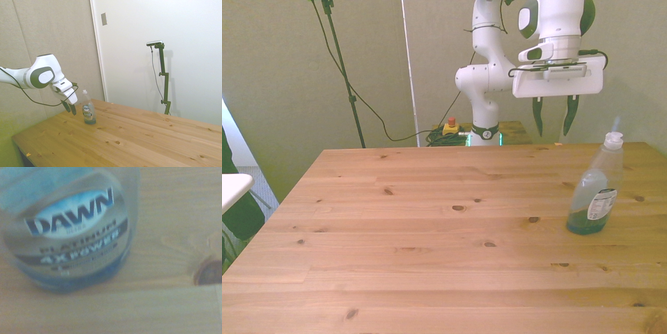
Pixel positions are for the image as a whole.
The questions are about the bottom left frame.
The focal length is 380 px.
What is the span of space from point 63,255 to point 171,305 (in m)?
0.116

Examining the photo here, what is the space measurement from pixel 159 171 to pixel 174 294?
0.389 ft

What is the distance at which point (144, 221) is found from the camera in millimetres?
348

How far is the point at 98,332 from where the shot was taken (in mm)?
316

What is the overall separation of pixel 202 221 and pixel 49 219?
168 millimetres

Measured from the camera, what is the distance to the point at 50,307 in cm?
32.5

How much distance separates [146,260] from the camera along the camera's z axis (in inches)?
13.20

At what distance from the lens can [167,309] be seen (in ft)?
1.051

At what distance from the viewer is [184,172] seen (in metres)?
0.364

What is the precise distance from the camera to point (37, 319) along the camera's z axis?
322mm

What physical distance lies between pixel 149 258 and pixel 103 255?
7.3cm

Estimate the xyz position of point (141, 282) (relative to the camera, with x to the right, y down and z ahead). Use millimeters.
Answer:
(26, 27, 329)

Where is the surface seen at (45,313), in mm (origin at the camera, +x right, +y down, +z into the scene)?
(-56, 54, 323)

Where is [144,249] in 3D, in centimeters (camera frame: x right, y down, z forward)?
(3.0, -0.1, 33.9)

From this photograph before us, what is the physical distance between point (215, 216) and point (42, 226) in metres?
0.180

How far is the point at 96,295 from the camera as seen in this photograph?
0.327m

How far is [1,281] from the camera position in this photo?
335 millimetres

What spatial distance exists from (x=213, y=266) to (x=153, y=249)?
0.175 feet
